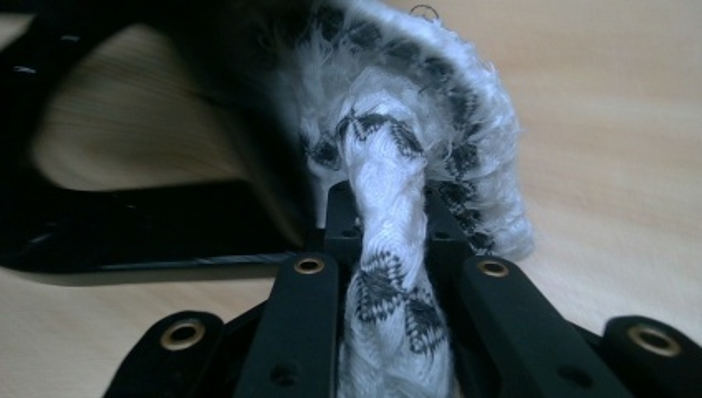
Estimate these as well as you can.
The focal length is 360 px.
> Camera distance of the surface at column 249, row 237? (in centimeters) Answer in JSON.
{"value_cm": 13.1}
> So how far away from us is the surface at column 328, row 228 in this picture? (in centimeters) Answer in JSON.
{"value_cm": 8.1}
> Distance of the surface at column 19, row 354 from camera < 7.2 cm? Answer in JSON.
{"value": false}
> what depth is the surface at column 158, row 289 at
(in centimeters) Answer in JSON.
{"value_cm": 13.8}
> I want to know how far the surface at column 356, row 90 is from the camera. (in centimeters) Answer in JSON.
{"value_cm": 9.4}
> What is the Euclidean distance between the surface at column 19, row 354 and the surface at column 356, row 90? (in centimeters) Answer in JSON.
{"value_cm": 15.5}
